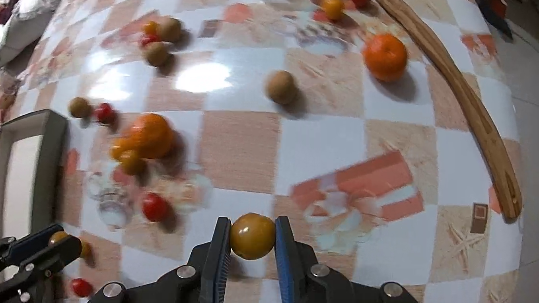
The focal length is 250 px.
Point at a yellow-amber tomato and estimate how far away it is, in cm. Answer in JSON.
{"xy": [253, 236], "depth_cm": 11.2}
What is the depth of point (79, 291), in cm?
18.2
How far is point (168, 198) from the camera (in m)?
0.195
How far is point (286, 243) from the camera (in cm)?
9.2
